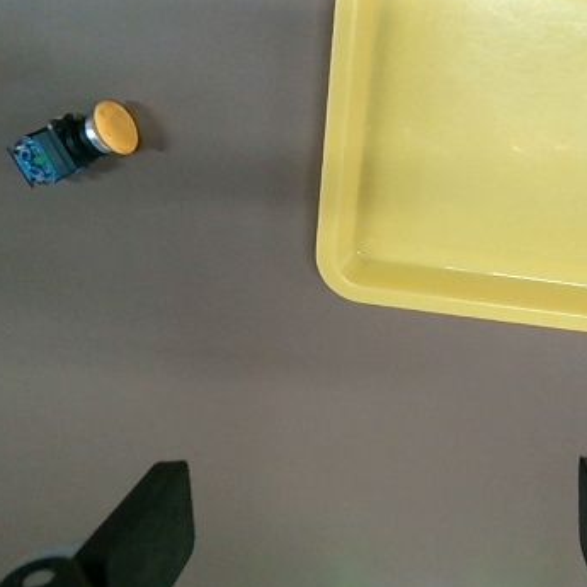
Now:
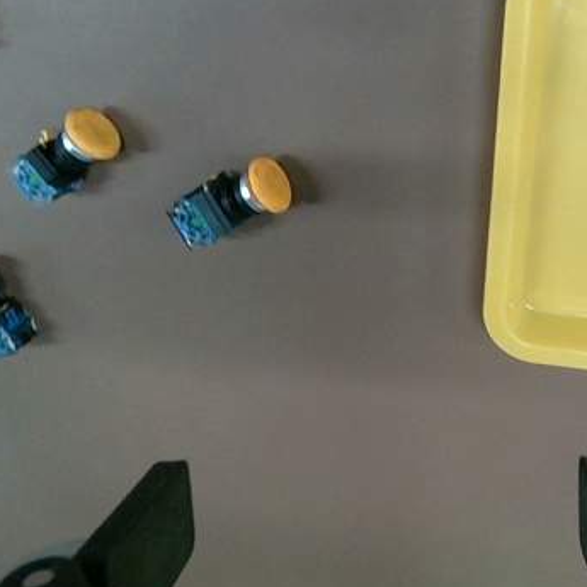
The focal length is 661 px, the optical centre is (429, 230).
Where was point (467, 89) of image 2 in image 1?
[305, 48]
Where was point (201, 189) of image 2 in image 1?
[45, 129]
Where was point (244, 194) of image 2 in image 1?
[89, 135]
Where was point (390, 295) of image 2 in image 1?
[231, 240]
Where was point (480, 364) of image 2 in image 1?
[315, 308]
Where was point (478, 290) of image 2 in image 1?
[314, 236]
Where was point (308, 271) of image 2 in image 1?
[153, 215]
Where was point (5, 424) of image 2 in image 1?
out of view
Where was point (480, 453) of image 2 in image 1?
[315, 393]
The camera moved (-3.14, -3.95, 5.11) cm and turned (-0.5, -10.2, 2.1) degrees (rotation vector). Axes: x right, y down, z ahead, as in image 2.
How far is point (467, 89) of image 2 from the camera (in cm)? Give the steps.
Match in image 1: (305, 48)
Lens distortion: small
Without the rotation = (305, 48) rotated by (0.5, 10.2, -2.1) degrees = (417, 48)
Shift in x = 417 − 467 = -50 px
Pixels from centre = 417 − 429 = -12 px
Depth = (focal length × move right − pixels from centre × move ahead) / shift = (661 × (-3.14) − (-12) × 5.11) / (-50) = (-2075.54 − (-61.32)) / (-50) = -2014.22 / (-50) = 40.3 cm
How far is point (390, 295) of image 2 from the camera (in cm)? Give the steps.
Match in image 1: (231, 240)
Lens distortion: small
Without the rotation = (231, 240) rotated by (0.5, 10.2, -2.1) degrees = (354, 239)
Shift in y = 239 − 295 = -56 px
Pixels from centre = 239 − 230 = 9 px
Depth = (focal length × move down − pixels from centre × move ahead) / shift = (661 × (-3.95) − 9 × 5.11) / (-56) = (-2610.95 − 45.99) / (-56) = -2656.94 / (-56) = 47.4 cm
